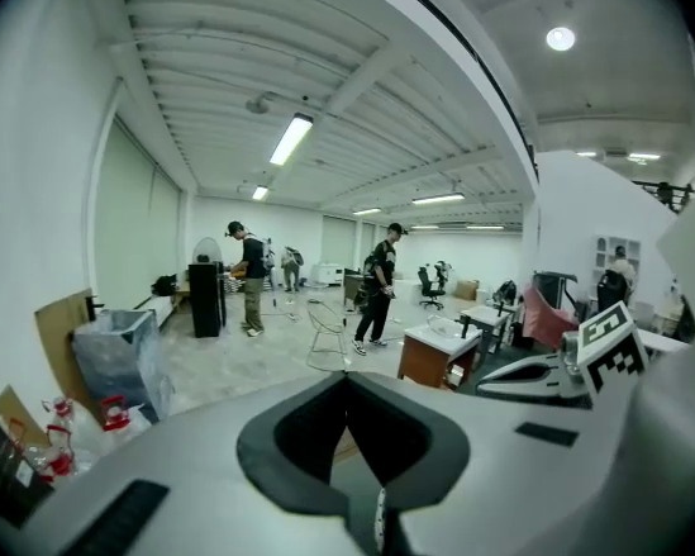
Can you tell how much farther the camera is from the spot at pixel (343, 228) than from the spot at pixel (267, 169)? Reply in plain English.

The depth gap between the spot at pixel (267, 169) and the farther spot at pixel (343, 228) is 243 cm.

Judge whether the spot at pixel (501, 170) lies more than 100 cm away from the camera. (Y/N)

Y.

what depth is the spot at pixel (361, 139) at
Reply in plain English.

The range from the camera to the spot at pixel (361, 139) is 235 cm.

